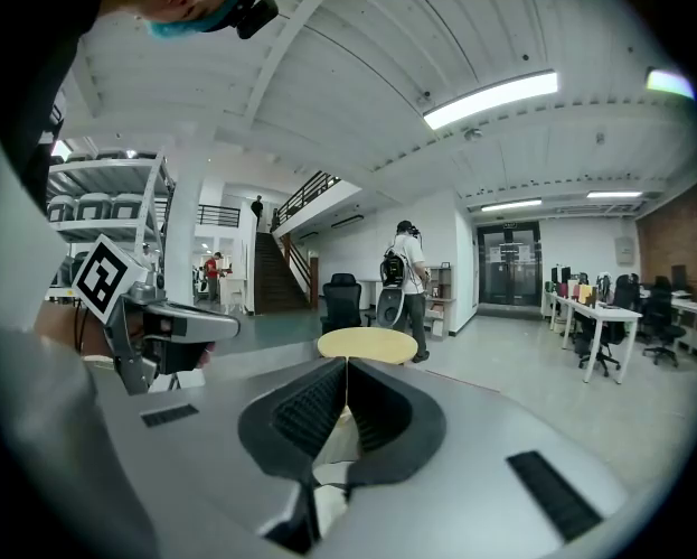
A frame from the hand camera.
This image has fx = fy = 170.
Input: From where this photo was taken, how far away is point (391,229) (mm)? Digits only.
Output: 3792
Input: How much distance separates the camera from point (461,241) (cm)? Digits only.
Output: 288.5
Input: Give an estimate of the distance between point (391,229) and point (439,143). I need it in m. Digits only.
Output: 2.222
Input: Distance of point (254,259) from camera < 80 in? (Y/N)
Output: N
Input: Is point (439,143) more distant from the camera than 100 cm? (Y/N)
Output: Y
